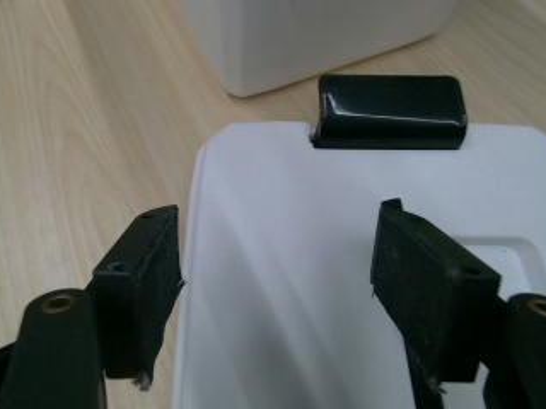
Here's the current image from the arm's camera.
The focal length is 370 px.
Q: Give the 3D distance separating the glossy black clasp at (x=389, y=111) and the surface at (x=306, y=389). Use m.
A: About 0.122 metres.
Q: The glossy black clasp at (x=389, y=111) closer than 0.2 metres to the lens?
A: Yes.
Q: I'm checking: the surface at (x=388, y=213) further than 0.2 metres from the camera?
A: No.
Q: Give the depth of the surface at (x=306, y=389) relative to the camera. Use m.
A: About 0.132 metres.
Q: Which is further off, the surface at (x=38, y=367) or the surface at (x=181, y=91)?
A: The surface at (x=181, y=91).
